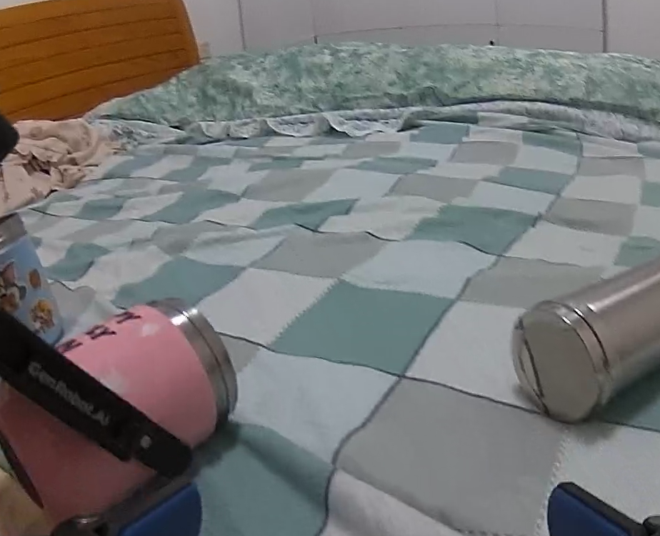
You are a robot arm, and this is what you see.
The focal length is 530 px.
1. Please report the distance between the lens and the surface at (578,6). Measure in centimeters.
That's 177.7 centimeters.
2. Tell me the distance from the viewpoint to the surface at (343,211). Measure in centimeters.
60.7 centimeters.
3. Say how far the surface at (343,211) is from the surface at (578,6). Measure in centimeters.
Best guess: 181.4 centimeters.
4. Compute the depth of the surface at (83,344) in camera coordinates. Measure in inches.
Looks like 9.3 inches.
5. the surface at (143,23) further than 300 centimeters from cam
no
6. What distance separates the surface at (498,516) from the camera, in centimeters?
Around 19.5 centimeters.
